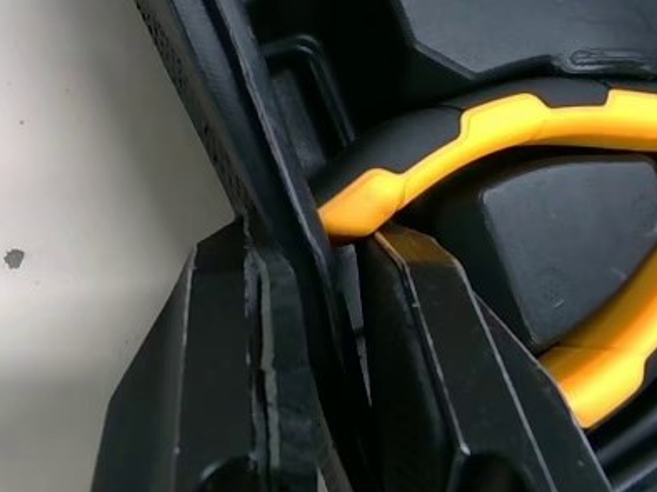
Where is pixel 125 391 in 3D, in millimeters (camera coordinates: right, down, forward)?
(-20, 14, 64)

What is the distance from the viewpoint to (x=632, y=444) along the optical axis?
0.11 m

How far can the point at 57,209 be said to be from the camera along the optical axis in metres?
0.11

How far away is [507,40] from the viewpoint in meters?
0.10

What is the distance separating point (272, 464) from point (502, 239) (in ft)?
0.18

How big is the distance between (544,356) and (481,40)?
50 mm

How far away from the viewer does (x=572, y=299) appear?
10.8 centimetres

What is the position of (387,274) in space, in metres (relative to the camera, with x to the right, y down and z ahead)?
(0.007, 0.003, 0.079)

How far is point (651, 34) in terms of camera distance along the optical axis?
11.3 centimetres

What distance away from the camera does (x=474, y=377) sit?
65 millimetres

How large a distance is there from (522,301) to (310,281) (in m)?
0.04

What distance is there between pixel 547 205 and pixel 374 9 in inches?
1.62

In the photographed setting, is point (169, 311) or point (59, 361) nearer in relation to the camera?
point (169, 311)

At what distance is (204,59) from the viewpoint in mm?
77

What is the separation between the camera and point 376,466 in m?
0.08

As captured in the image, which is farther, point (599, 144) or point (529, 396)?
point (599, 144)

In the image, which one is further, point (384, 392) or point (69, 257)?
point (69, 257)

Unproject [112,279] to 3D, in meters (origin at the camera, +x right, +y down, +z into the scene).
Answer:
(-0.039, 0.006, 0.116)

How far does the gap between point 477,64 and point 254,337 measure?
5.6 centimetres

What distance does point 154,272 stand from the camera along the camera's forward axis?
118 mm
